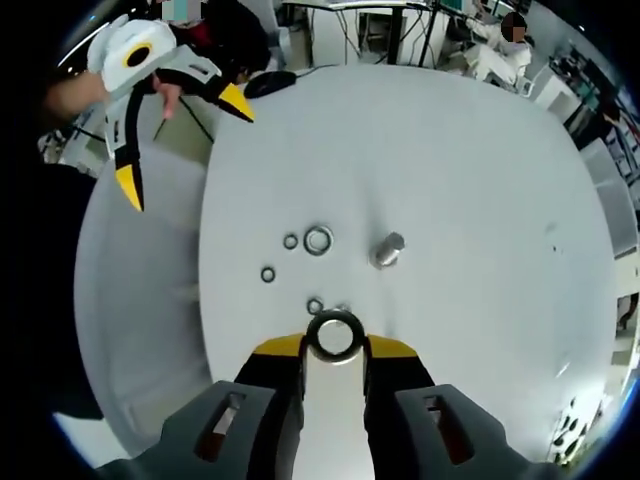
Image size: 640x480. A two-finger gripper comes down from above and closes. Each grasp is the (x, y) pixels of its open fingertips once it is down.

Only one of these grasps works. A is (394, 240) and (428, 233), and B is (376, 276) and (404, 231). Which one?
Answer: B

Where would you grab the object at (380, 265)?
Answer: [[377, 221], [400, 282]]

